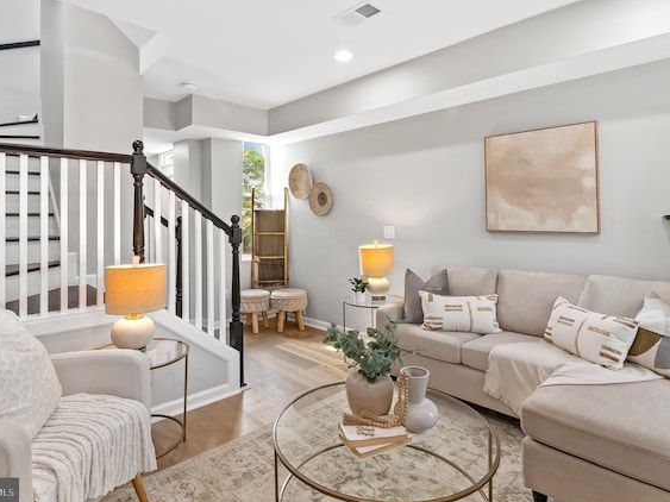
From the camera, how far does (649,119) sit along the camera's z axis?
2749 millimetres

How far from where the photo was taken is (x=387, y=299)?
13.2 feet

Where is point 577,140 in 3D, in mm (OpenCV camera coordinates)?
(1718, -781, 2994)

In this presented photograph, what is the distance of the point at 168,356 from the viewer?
7.39 feet

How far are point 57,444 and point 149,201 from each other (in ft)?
15.3

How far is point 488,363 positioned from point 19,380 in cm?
239

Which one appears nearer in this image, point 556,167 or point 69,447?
point 69,447

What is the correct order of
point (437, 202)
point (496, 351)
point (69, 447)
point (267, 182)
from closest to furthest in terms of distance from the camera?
point (69, 447)
point (496, 351)
point (437, 202)
point (267, 182)

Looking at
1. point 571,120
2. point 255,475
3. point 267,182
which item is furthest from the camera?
point 267,182

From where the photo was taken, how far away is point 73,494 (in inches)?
51.8

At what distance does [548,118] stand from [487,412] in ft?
7.15

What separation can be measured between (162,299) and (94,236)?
142 centimetres

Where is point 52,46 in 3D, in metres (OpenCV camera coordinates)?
(-2.20, -1.59, 3.11)

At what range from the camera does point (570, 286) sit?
9.34 feet

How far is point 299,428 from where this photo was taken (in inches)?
64.3

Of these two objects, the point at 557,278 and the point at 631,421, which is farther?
the point at 557,278

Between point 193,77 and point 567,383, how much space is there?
3790 mm

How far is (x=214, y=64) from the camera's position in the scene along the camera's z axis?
139 inches

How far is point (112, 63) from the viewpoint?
3.17 meters

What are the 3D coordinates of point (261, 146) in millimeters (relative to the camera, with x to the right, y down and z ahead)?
(-990, -1390, 5449)

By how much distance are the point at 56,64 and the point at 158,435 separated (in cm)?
282

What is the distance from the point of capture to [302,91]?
13.9 feet

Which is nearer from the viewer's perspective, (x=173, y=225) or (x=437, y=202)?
(x=173, y=225)
